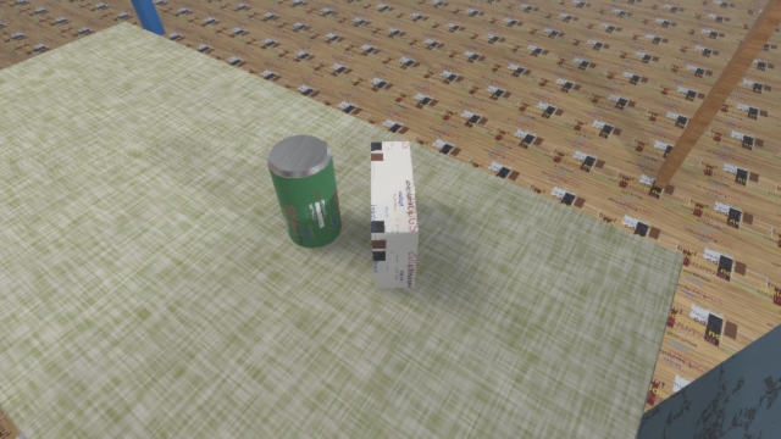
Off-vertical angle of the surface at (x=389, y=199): 90 degrees
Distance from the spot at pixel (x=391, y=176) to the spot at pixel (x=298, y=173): 95 mm
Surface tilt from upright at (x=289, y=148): 90 degrees
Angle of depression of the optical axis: 49 degrees
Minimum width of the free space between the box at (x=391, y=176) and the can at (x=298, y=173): 39 mm
